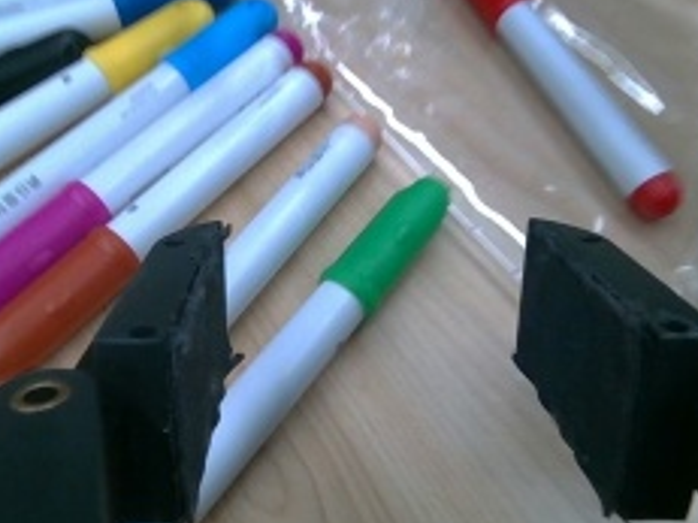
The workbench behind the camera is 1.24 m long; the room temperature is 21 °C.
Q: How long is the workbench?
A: 1.24 m
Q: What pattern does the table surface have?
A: wood grain
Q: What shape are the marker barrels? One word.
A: Cylindrical
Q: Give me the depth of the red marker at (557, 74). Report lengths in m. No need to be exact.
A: 0.22
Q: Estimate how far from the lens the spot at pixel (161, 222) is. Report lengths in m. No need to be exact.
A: 0.18
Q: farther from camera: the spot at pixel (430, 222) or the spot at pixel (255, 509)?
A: spot at pixel (430, 222)
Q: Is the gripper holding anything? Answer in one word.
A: No
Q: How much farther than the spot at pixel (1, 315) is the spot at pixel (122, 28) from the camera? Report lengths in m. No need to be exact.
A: 0.06
